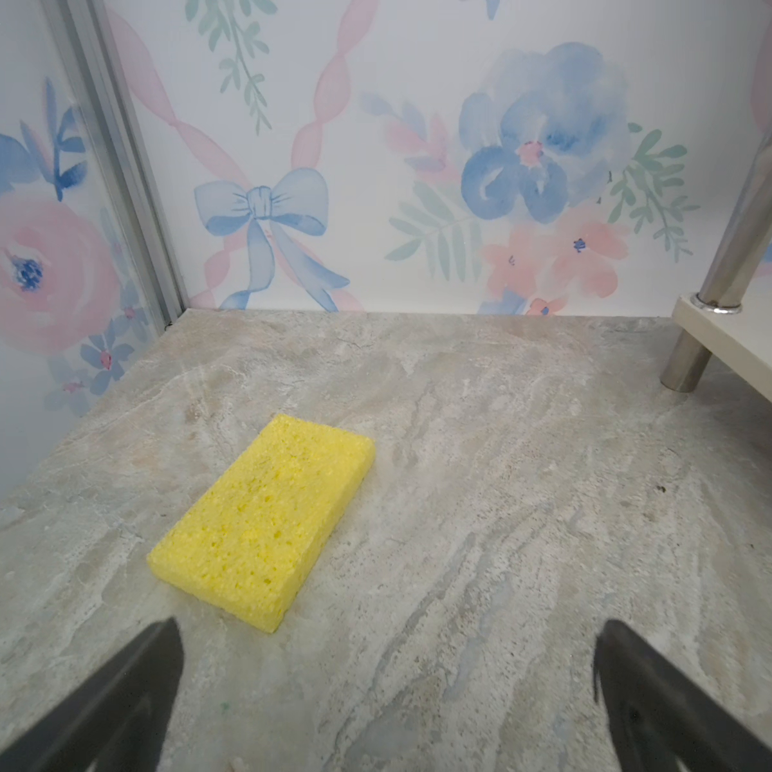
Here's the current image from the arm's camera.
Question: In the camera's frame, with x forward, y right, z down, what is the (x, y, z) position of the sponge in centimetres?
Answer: (22.5, -7.6, 7.5)

